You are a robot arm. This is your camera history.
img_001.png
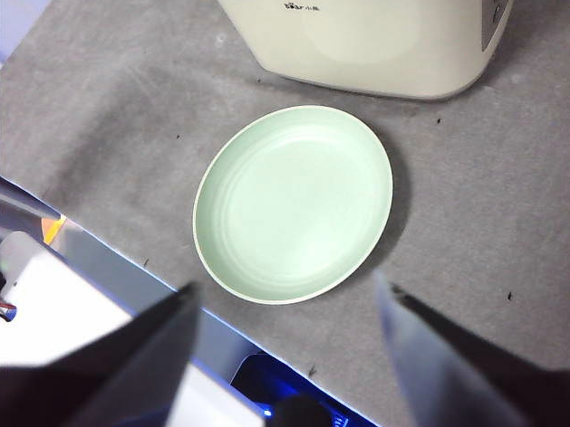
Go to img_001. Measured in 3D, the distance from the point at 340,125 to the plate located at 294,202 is 3.4 inches.
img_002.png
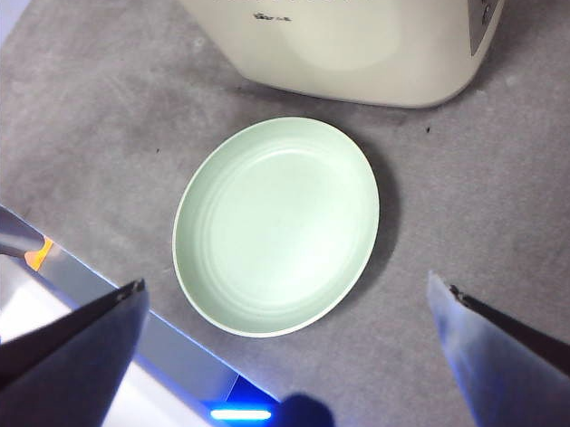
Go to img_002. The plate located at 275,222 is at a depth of 14.6 inches.
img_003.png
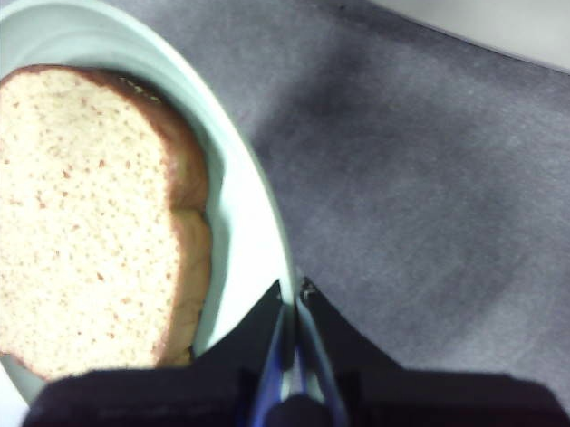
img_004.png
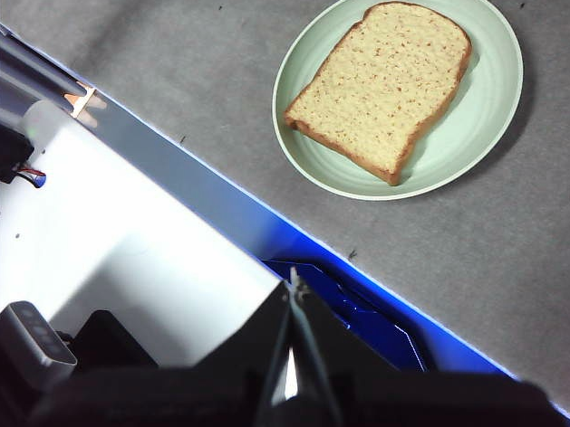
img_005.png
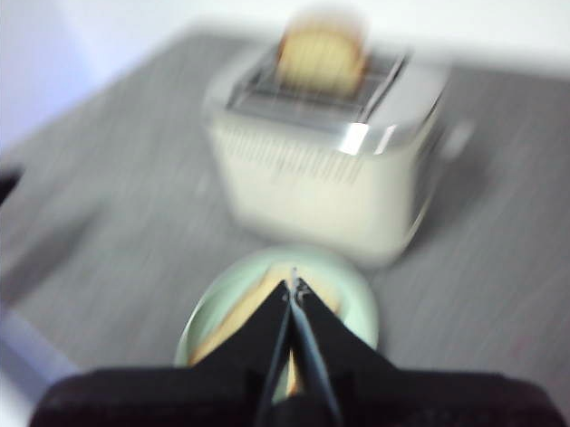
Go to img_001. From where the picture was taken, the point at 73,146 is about 22.5 inches away.
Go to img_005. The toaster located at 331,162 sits 15.5 inches from the camera.
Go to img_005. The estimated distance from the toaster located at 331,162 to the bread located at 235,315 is 7.5 inches.
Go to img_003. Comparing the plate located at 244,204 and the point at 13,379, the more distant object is the point at 13,379.
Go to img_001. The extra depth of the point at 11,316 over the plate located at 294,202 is 3.7 inches.
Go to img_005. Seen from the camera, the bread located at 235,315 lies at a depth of 17.1 inches.
